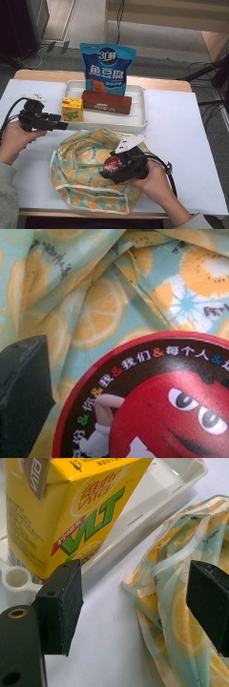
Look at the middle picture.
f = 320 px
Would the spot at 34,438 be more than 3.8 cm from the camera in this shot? yes
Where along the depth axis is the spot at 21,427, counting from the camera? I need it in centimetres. 7.8
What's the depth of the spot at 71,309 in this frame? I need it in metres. 0.181
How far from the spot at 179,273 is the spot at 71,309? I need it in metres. 0.069
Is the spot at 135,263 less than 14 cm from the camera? no
